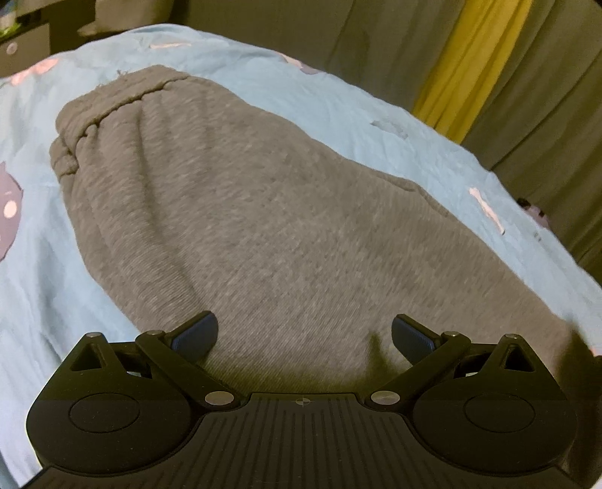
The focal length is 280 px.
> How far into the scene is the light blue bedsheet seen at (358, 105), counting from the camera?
401 mm.
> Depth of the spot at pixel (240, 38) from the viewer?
1045 mm.
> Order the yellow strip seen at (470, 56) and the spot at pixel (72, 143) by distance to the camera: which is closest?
The spot at pixel (72, 143).
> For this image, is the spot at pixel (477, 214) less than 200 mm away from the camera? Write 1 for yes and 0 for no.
0
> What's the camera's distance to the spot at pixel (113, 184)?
139 mm.
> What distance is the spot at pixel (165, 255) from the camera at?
143 mm.
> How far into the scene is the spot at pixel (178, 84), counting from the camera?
203 mm.
